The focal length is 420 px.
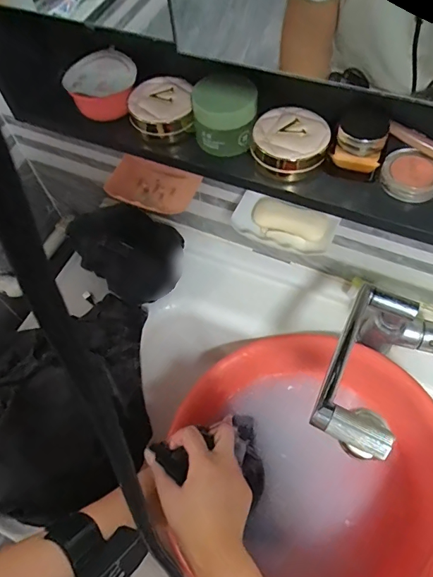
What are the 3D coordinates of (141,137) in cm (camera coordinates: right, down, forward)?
(-8.2, -16.5, 46.6)

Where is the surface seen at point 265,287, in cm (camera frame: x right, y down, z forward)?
(8.6, -0.2, 74.7)

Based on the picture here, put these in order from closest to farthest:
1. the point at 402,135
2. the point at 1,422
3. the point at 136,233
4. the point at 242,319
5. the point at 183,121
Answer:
the point at 402,135 → the point at 183,121 → the point at 1,422 → the point at 136,233 → the point at 242,319

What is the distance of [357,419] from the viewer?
14.92 inches

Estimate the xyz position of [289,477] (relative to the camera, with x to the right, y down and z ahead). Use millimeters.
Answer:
(111, 286, 643)

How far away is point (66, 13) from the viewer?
0.830 meters

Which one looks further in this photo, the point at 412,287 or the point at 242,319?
the point at 242,319

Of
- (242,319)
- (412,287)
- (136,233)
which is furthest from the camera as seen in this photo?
(242,319)

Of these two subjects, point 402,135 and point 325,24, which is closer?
point 402,135

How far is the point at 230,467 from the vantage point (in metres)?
0.431

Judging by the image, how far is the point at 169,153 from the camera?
0.465m

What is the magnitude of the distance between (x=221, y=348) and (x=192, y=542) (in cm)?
40.1

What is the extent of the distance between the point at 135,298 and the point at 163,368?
5.26 inches

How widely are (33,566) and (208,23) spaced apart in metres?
1.534

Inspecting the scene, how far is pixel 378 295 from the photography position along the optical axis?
19.32 inches

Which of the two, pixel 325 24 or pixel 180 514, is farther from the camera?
pixel 325 24

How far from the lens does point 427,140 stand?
38.4cm

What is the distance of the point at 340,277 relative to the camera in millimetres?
663

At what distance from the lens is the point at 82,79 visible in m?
0.459

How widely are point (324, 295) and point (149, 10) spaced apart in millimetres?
892

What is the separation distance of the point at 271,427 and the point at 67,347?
0.338 m

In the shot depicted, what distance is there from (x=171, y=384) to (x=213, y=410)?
0.353ft

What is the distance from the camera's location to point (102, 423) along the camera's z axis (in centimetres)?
58.4
